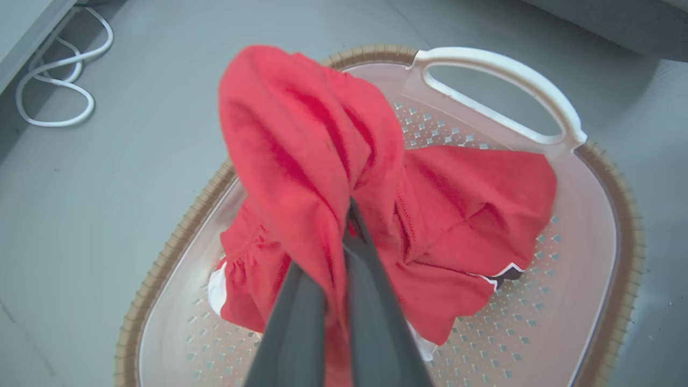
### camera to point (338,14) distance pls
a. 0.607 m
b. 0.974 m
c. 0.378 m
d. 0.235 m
c

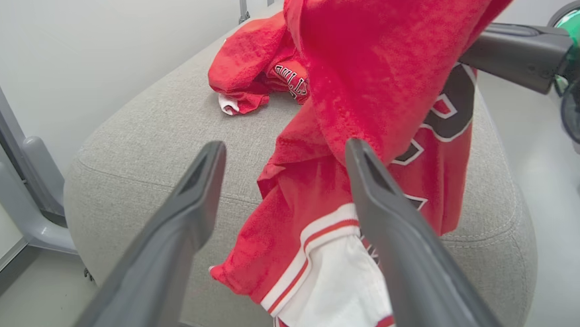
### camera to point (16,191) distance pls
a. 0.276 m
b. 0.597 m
b

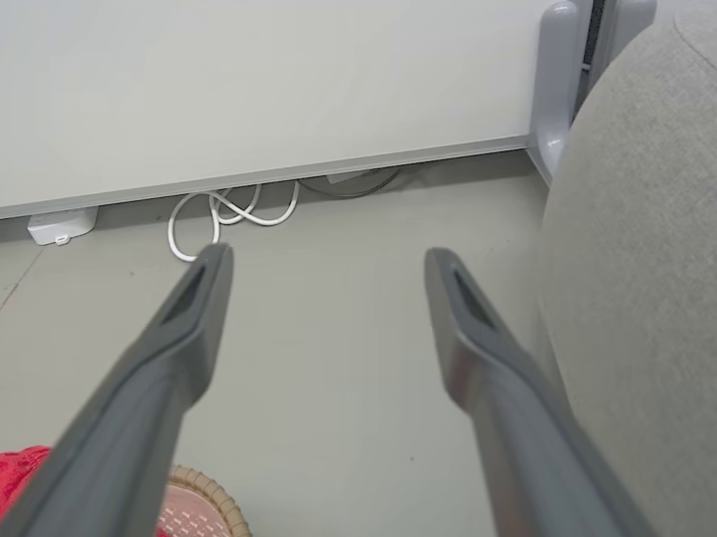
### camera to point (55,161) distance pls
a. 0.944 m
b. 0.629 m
b

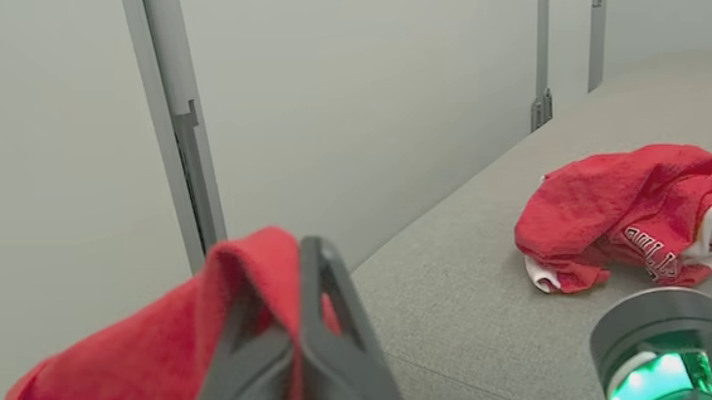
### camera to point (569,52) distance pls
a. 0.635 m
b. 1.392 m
b

